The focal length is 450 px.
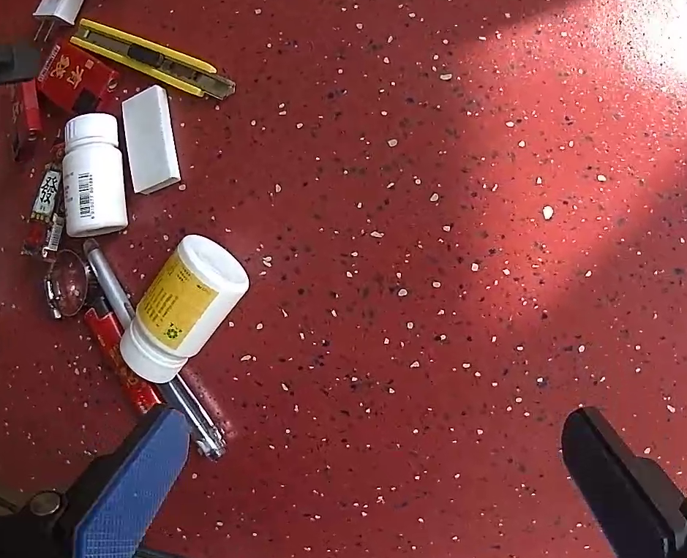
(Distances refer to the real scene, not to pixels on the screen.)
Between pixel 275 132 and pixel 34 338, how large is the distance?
20.6 centimetres

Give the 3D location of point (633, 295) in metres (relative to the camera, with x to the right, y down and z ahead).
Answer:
(0.130, 0.007, 0.174)

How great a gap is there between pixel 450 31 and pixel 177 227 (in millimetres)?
159

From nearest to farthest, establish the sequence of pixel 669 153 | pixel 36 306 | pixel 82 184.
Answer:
pixel 669 153 → pixel 82 184 → pixel 36 306

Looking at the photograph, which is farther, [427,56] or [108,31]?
[108,31]

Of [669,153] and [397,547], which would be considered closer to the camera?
[669,153]

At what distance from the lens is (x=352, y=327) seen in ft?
0.658

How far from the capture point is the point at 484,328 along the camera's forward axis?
189 mm

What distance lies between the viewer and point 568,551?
190 millimetres

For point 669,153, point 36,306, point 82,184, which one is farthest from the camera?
point 36,306

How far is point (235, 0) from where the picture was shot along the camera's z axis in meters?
0.196

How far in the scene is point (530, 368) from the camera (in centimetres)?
18.7

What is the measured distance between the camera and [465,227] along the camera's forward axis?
18.7 centimetres

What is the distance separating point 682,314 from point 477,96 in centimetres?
14.1

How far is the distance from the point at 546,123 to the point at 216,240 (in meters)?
0.160

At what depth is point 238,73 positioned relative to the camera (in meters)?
0.199

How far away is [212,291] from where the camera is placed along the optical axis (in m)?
0.178

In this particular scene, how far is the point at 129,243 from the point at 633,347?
256 mm

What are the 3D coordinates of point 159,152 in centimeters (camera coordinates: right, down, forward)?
(-9.0, -6.1, 20.0)

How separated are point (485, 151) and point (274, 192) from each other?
9.5cm

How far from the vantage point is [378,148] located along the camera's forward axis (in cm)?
19.0

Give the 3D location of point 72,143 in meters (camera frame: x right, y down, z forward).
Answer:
(-0.136, -0.067, 0.189)
